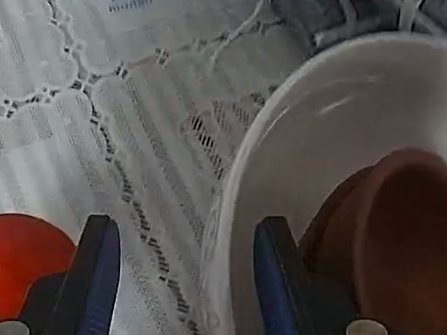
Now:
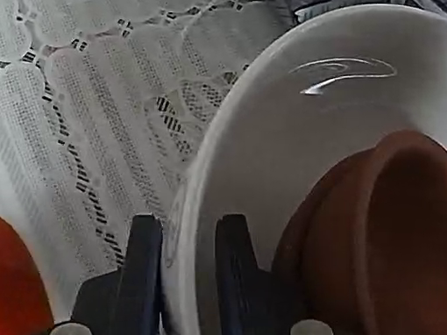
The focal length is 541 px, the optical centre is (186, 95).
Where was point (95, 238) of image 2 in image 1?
[140, 242]
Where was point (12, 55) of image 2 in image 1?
[61, 83]
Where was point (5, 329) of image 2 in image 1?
hidden
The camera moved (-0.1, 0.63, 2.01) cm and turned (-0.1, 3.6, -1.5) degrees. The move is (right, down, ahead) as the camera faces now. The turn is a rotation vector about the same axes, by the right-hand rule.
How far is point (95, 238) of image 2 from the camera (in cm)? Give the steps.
In image 1: (140, 242)
Lens distortion: small
Without the rotation = (140, 242) rotated by (0.1, -3.6, 1.5) degrees = (102, 240)
Parallax in x = 102 − 95 = 7 px, too small to triangulate
Estimated depth ≈ 13.9 cm
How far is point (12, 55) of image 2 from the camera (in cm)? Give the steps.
In image 1: (61, 83)
Lens distortion: too large to triangulate
Estimated depth ≈ 15.2 cm
